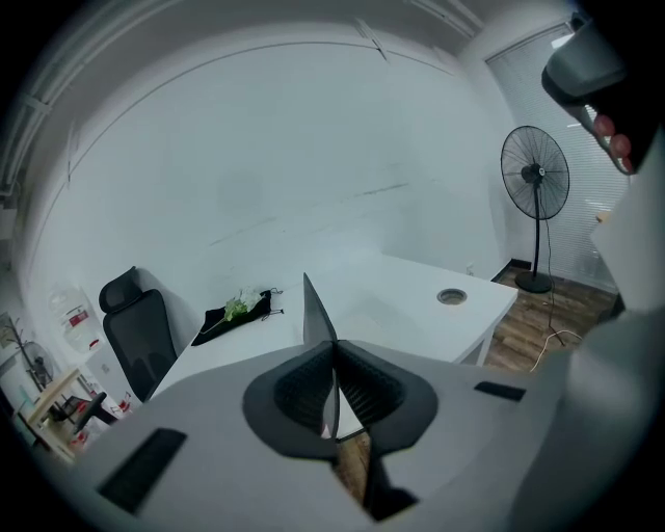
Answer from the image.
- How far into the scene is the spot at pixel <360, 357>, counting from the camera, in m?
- ~0.082 m
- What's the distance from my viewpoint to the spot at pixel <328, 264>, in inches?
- ~28.2 in
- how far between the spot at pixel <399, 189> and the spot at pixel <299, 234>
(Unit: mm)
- ~557 mm
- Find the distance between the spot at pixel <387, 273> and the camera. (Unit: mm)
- ~521 mm
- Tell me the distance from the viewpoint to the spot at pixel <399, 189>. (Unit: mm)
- ~732 mm
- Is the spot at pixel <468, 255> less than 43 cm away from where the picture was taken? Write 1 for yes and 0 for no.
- 0
